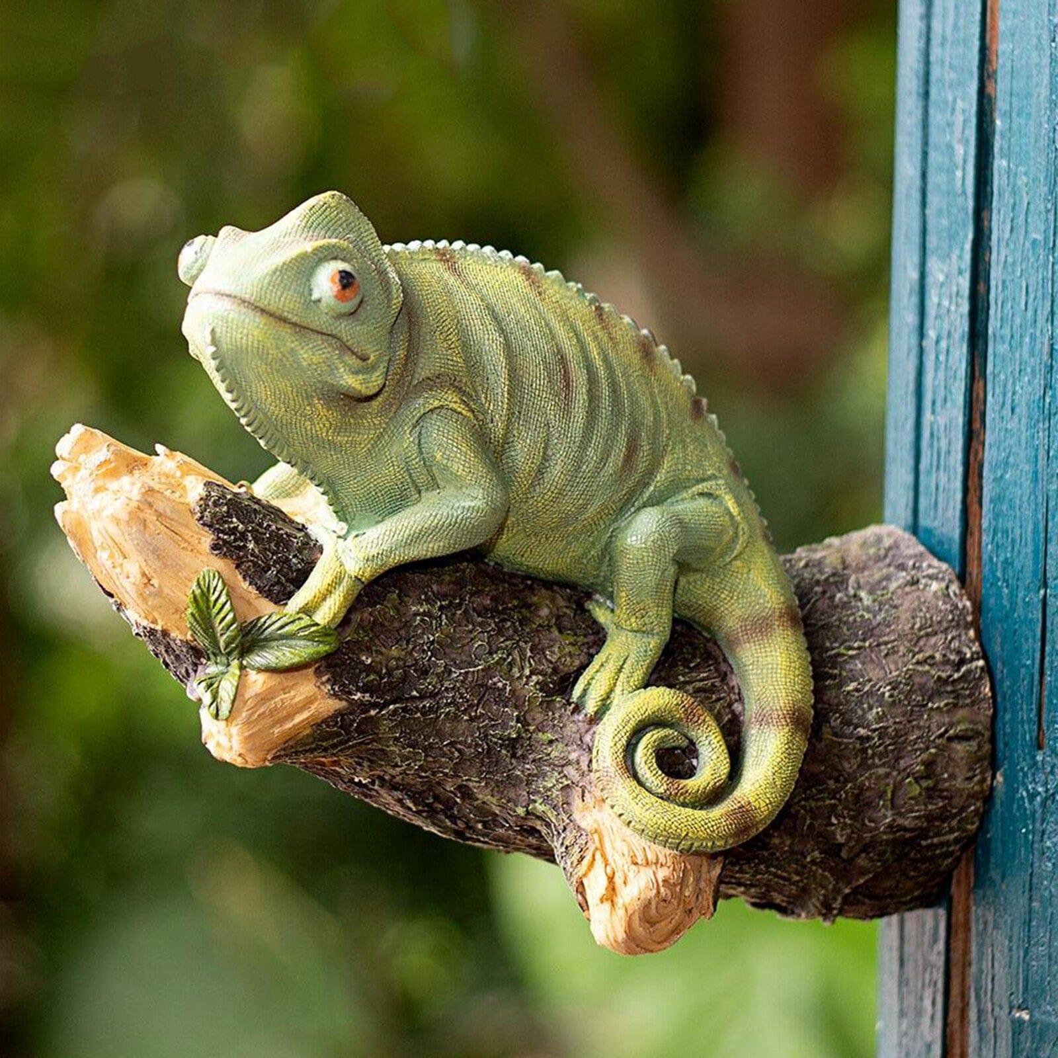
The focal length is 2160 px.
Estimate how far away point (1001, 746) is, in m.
0.480
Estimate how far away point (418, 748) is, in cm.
45.6
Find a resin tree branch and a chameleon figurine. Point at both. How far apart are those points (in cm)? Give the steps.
Resin tree branch: pixel (516, 726), depth ≈ 45.8 cm
Chameleon figurine: pixel (516, 477), depth ≈ 45.8 cm
Difference in the image plane ≈ 5.3 cm
Depth difference = 45.8 − 45.8 = 0.0 cm
Straight-line distance = √(difference in the image plane² + depth difference²) = √(5.3² + 0.0²) = 5.3 cm
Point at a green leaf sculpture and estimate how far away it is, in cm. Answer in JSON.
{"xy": [246, 643], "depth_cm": 43.4}
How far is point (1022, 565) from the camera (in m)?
0.471
